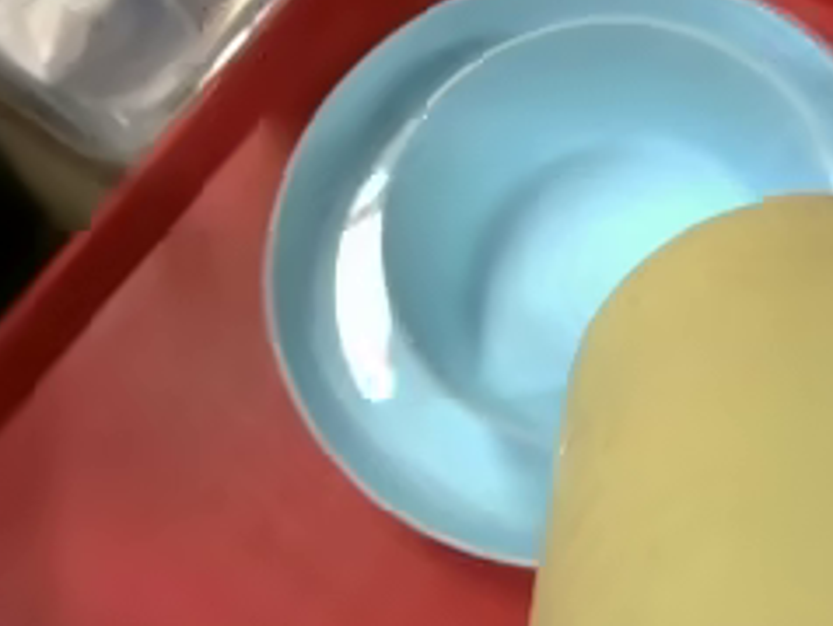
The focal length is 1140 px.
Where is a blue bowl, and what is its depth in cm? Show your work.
Position in the image: (596, 103)
Edge pixels: (316, 436), (765, 9)
Apparent size = sqrt((765 - 316)^2 + (436 - 9)^2) = 620 px
True size ≈ 18.3 cm
Depth = focal length * true size / apparent size = 1140 * 18.3 / 620 = 33.6 cm
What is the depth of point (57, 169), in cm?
38.1
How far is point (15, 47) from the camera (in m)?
0.303
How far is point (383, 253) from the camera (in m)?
0.338
